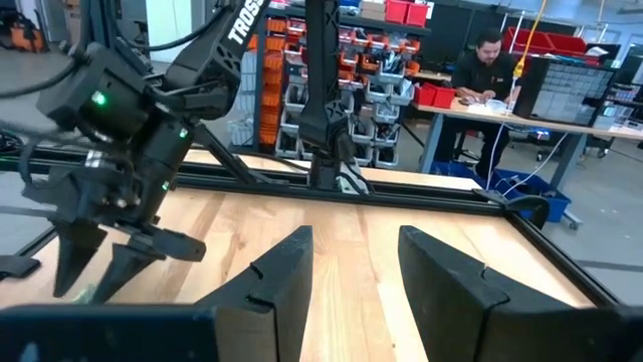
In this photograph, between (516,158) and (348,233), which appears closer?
(348,233)

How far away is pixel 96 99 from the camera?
27.3 centimetres

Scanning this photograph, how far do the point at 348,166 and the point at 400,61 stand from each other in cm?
168.5

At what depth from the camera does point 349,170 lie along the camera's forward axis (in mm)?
603

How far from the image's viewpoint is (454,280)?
0.068 m

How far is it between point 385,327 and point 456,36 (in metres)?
4.495

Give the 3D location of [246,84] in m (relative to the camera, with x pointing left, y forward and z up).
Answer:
(0.571, 2.410, 0.727)

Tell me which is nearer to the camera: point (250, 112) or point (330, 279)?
point (330, 279)

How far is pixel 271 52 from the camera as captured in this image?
230.4 centimetres

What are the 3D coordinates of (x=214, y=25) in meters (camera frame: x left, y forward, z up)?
(0.121, 0.357, 0.174)

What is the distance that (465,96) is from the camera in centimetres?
238.2

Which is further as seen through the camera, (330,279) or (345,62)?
(345,62)

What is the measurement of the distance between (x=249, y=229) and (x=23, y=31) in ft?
21.037

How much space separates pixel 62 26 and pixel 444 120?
5915mm

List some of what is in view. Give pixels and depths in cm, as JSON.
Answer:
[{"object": "desk", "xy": [551, 123], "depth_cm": 216.3}]

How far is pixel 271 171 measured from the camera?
2.089 feet

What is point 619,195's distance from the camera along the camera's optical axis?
3289 millimetres

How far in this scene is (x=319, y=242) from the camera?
482 mm
